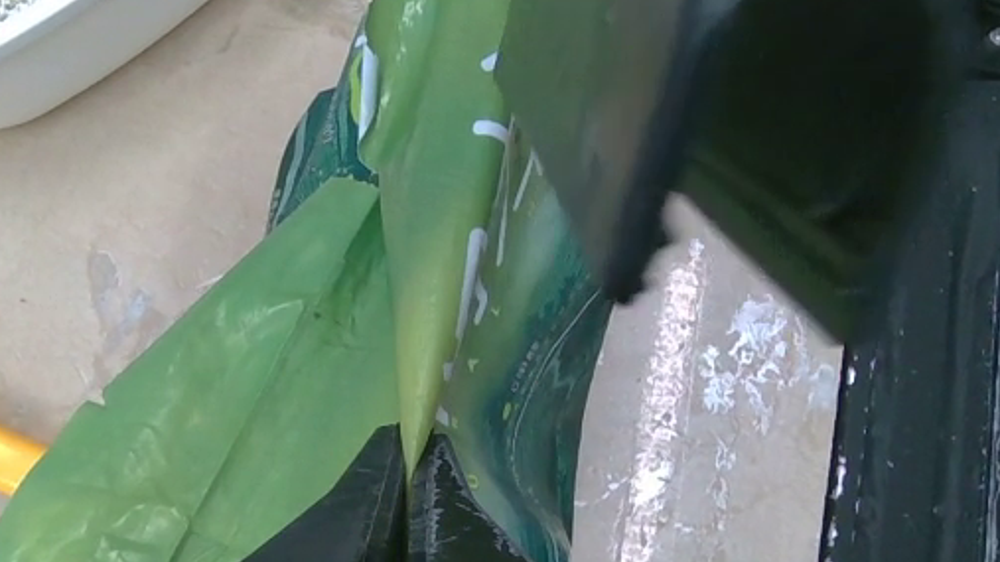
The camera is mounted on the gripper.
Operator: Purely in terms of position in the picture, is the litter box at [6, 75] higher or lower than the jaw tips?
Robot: Higher.
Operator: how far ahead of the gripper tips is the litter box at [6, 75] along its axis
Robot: About 20.0 cm.
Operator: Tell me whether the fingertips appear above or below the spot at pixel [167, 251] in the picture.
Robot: Below.
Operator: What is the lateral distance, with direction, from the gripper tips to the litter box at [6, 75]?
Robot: Left by 17.2 cm.
